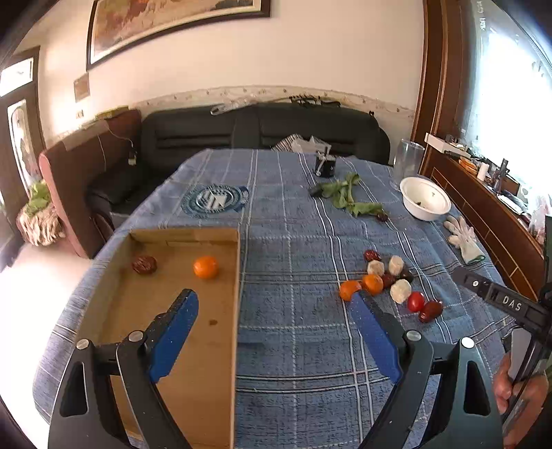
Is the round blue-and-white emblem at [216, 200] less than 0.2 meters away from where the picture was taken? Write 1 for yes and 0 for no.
0
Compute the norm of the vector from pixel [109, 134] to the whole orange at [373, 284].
Roughly 1766 millimeters in a straight line.
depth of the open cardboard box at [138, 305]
The open cardboard box at [138, 305] sits about 240 millimeters away.
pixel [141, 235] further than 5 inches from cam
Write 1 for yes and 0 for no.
1
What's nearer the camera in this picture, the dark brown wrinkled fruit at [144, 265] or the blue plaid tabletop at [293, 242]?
The dark brown wrinkled fruit is the nearer one.
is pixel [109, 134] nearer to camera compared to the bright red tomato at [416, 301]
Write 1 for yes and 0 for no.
0
